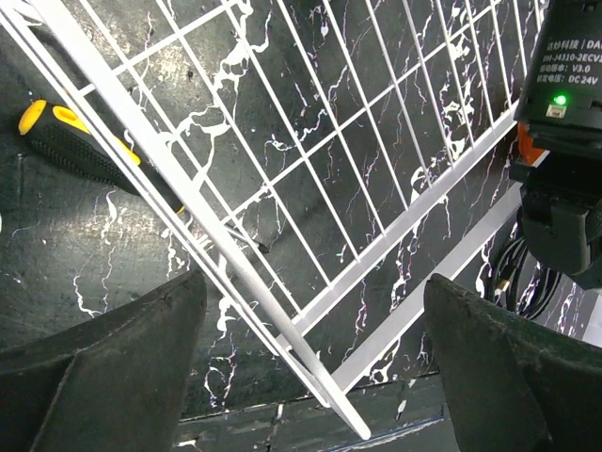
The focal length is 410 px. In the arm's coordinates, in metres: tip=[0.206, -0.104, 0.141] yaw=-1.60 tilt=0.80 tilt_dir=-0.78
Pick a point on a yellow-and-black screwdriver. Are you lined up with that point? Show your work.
Yellow-and-black screwdriver: pixel (54, 129)
Going straight down, the gripper lands at: (194, 203)
Error right in the image ≈ -0.066 m
Error up in the image ≈ 0.049 m
Image right, in the arm's axes = (cos(yaw), sin(yaw)) = (cos(-1.60), sin(-1.60)) = (-0.029, -1.000)
Image up, in the arm's axes = (-sin(yaw), cos(yaw)) = (1.000, -0.029)
Move = error right * image right + error up * image up = -0.066 * (-0.029, -1.000) + 0.049 * (1.000, -0.029) = (0.051, 0.065) m
Goal = tip + move = (0.206, -0.104) + (0.051, 0.065) = (0.257, -0.039) m
Distance to move = sqrt(0.051^2 + 0.065^2) = 0.083 m
Lined up (within 0.02 m)? 0.083 >= 0.02, so no
